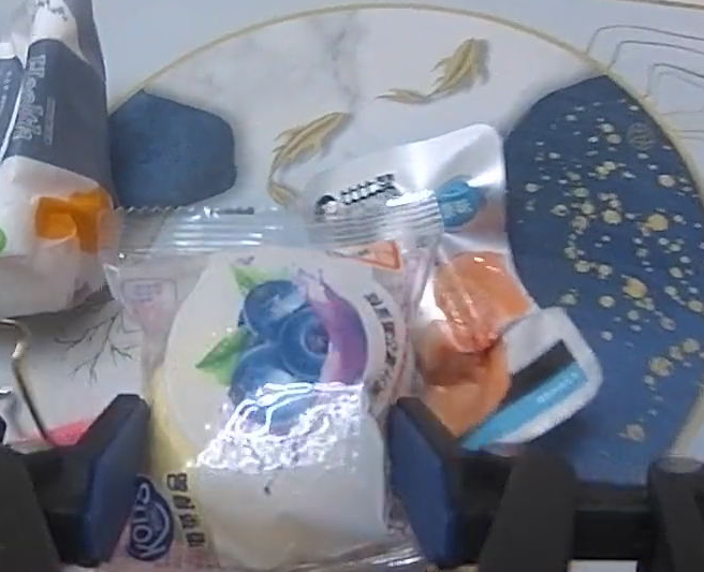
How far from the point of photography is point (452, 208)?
0.244m

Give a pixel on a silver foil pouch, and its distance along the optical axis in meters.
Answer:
(396, 180), 0.254 meters

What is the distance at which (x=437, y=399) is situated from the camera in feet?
0.750

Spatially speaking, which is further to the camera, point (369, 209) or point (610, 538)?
point (369, 209)

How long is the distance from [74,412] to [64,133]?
89 millimetres

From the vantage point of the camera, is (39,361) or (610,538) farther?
(39,361)

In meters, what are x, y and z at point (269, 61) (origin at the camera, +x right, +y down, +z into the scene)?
(-0.034, -0.094, 0.325)

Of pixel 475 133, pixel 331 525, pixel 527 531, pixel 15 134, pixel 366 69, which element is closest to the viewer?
pixel 527 531

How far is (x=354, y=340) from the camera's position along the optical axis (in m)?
0.144

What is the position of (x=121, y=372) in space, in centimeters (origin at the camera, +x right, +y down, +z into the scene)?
(-7.4, 2.9, 25.0)

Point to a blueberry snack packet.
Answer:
(278, 352)

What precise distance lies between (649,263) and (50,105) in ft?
0.662

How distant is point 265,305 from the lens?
14.7 cm

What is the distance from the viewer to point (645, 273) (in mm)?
255

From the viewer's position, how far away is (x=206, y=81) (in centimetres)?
32.2

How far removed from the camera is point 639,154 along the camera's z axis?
0.928 ft

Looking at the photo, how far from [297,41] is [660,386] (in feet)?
0.672

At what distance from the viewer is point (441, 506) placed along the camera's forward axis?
10.4 centimetres

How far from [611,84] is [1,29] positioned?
0.290 m
